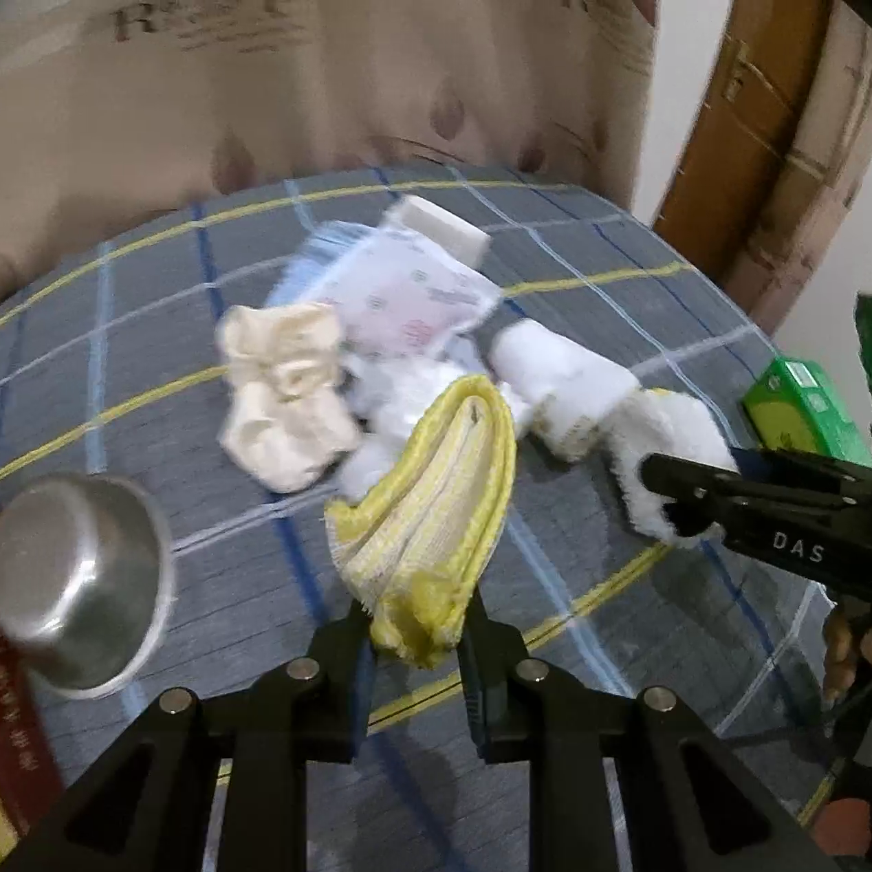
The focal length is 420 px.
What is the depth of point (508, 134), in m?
0.43
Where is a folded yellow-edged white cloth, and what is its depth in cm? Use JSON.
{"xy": [430, 508], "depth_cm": 9.6}
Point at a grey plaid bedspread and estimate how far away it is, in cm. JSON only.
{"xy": [594, 289], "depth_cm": 33.1}
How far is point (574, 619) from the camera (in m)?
0.18
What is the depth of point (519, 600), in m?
0.18
